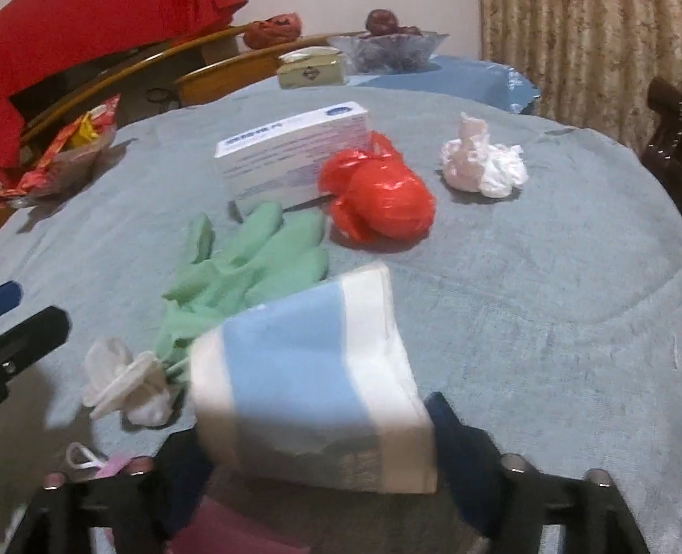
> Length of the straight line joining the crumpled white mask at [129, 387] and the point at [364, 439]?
0.088 m
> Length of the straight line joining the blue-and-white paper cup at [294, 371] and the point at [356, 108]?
0.178 m
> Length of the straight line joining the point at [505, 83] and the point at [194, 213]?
0.773 m
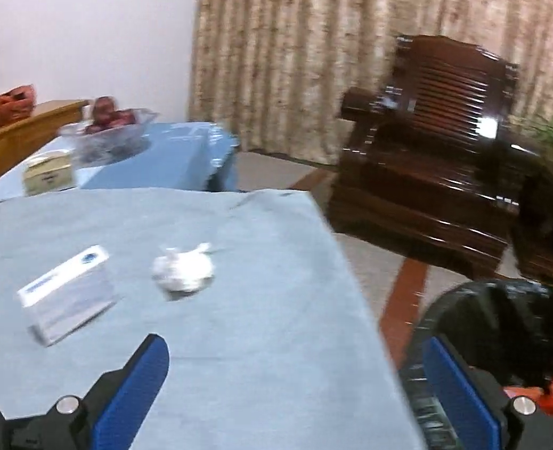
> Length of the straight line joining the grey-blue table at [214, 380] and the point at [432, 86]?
1.795 m
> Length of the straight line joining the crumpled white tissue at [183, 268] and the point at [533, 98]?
1.982 m
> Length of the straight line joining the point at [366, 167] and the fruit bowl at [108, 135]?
0.957 m
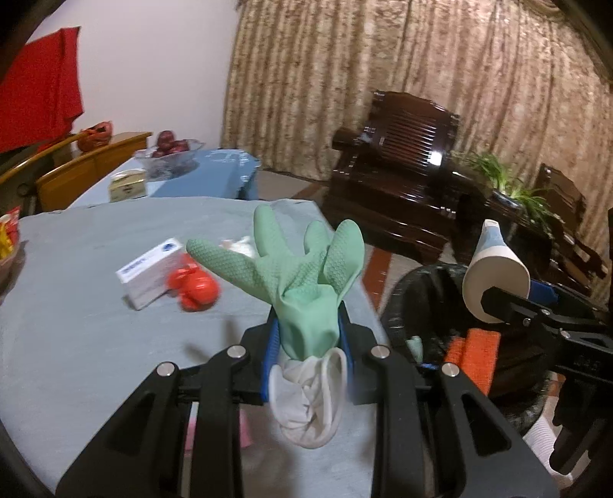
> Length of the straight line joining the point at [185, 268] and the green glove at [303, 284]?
0.236 m
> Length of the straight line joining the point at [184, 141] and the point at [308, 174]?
1.653 m
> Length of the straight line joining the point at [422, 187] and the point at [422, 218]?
0.425 m
